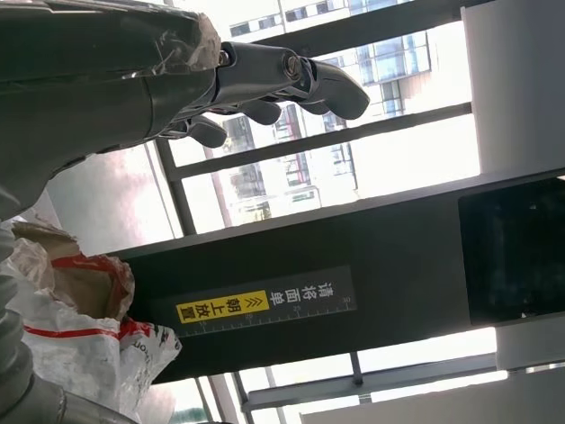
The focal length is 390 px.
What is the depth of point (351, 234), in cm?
30.9
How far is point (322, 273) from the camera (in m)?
0.320
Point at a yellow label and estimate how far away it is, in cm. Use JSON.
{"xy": [248, 302], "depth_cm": 33.4}
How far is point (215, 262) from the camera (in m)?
0.326
